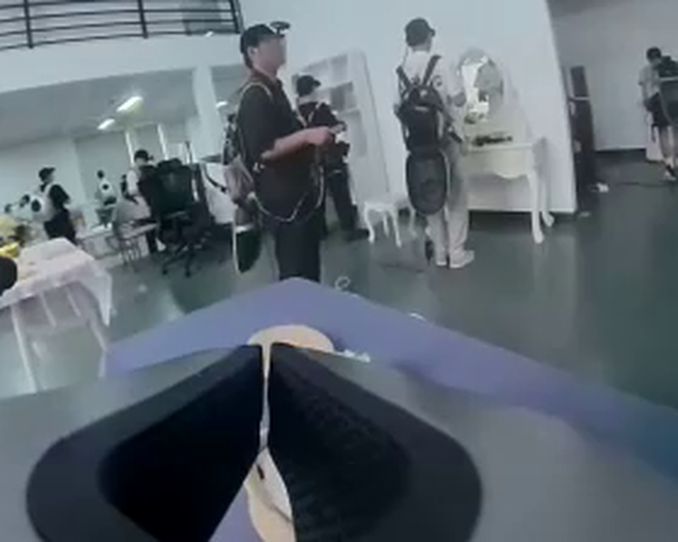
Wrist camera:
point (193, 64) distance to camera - 13 feet.
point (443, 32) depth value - 9 feet.
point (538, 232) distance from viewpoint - 9 feet.
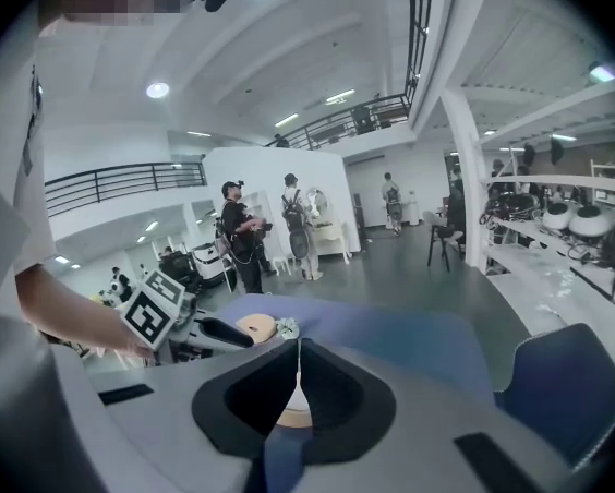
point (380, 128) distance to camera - 13 feet.
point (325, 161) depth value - 10 feet.
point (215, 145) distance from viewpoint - 17 feet.
